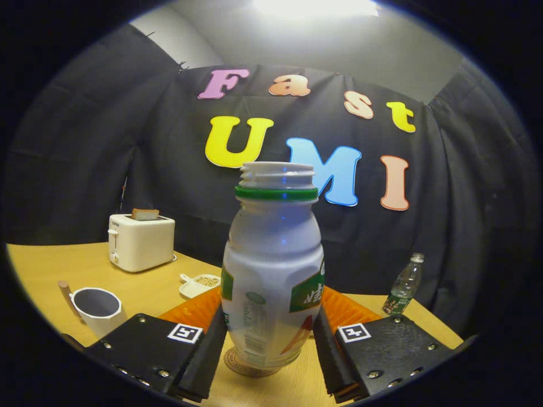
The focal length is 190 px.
distance from camera to the white toaster near (x=141, y=242), in cm?
Answer:
40.4
Which lies at a shorter distance from the camera: the white juice bottle near (x=274, y=265) or the point at (x=280, y=139)?
Answer:
white juice bottle near (x=274, y=265)
Which is nearer to us in this shot, the orange mat near (x=192, y=312) or the point at (x=126, y=139)?
Answer:
orange mat near (x=192, y=312)
How far away from the viewer does the small white dish near (x=199, y=284) sit, in cm?
Answer:
41.4
